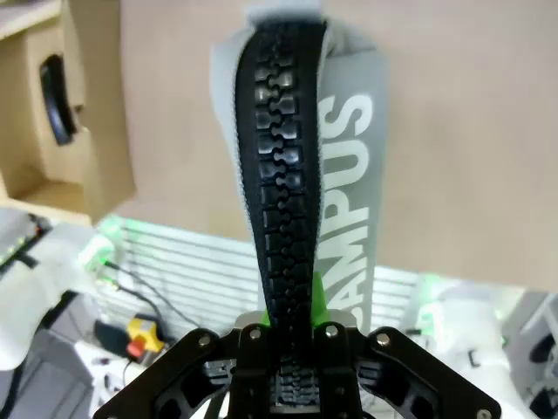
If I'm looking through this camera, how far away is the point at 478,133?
262 mm.
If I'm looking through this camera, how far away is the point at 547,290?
326 mm.
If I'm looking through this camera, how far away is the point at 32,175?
370 mm.
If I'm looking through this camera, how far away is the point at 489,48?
218 mm.
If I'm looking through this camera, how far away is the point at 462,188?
293 mm.
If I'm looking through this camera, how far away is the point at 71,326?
2524 mm.
